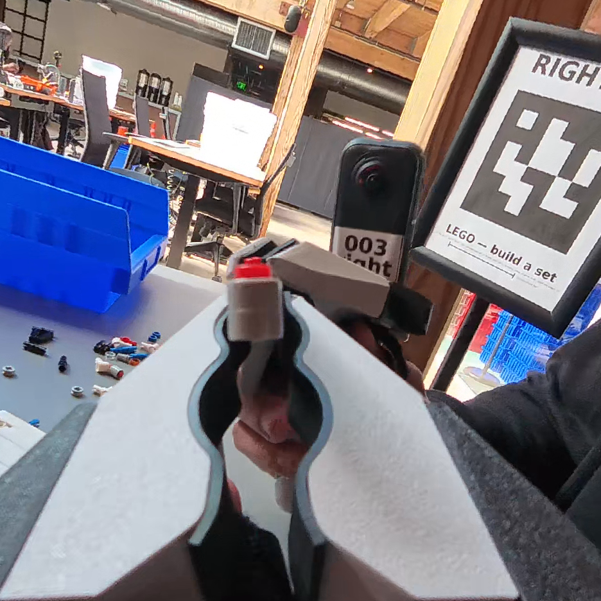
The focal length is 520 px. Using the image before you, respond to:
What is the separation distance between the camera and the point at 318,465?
0.265 feet

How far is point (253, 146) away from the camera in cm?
399.2

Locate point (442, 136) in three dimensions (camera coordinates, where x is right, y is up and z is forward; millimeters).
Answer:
(211, 242, 838)

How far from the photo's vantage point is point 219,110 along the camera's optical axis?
156.86 inches

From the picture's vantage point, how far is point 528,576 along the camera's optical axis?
0.065m

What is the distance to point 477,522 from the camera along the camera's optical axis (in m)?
0.072

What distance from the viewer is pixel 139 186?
637mm

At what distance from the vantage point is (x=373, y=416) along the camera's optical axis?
9.3 centimetres

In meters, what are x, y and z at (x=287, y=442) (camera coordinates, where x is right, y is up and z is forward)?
(-0.007, -0.070, 0.245)

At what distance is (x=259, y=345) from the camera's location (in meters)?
0.153

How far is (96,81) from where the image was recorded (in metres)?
3.303

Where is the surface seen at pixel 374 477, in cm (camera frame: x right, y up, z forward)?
(1.1, -2.8, 7.9)
